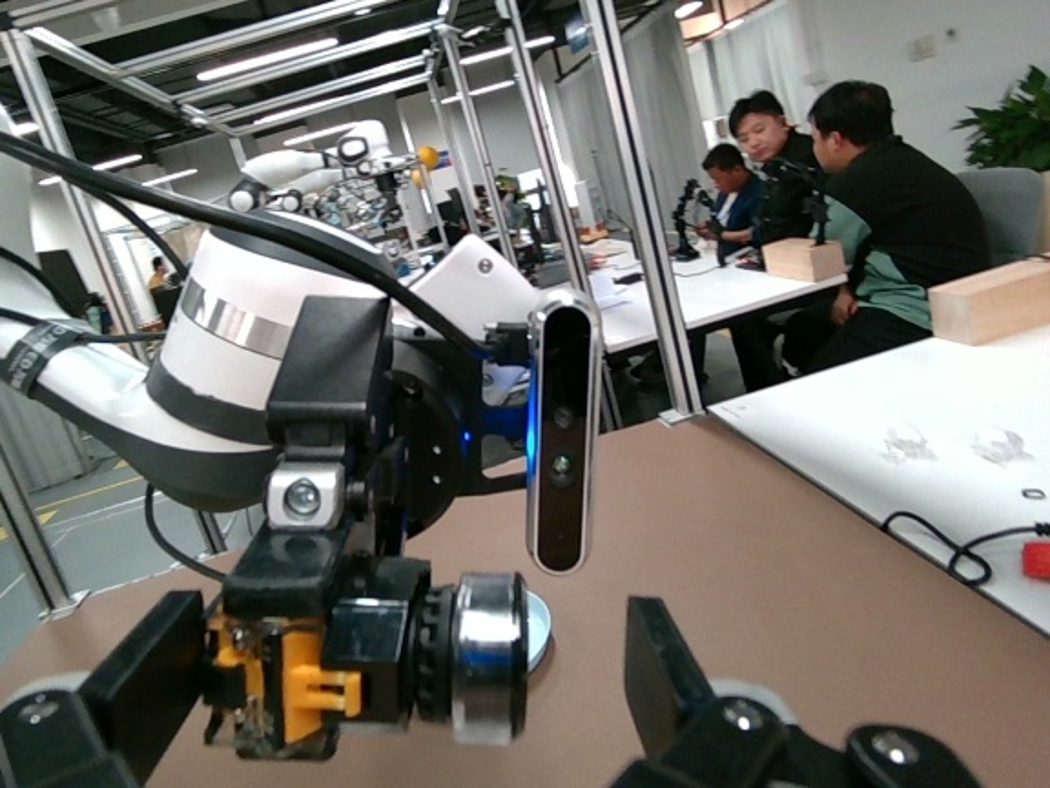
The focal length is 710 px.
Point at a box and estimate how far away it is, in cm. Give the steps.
Location: (999, 303)
Edges: (984, 273), (1003, 336)
Span in the image = √((1003 - 984)² + (336 - 273)²) = 66 px
True span ≈ 11.5 cm
Depth = focal length · true span / span in the image = 710 · 11.5 / 66 = 123.7 cm
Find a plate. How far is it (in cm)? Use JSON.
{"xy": [542, 610], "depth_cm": 79.4}
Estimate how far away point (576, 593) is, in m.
0.839
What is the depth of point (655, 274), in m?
1.196
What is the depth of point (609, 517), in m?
0.993
